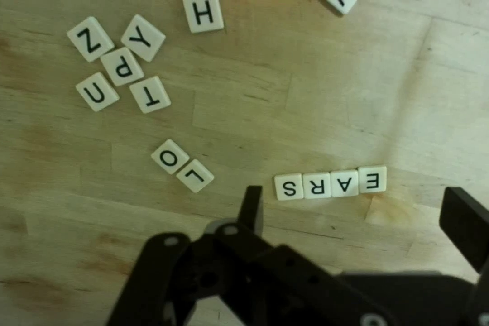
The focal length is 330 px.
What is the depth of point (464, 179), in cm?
22.6
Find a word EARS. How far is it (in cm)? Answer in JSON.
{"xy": [317, 185], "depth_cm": 22.6}
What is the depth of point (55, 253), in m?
0.262
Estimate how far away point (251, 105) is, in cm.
20.7
